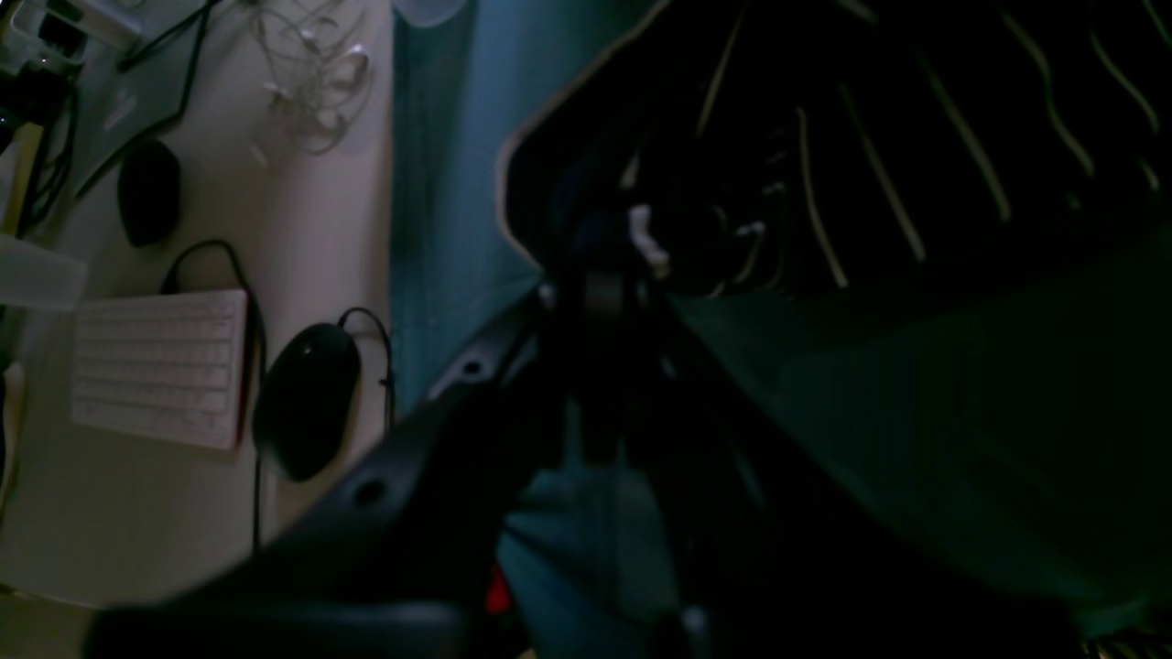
what move in the camera's directions, left/right, up/down and forward/back, gets the black mouse at column 307, row 387 to where the keyboard at column 160, row 344 is? left: 195 millimetres / up: 26 millimetres / forward: 109 millimetres
Fingers open to 110 millimetres. Is the black mouse too wide for them? nope
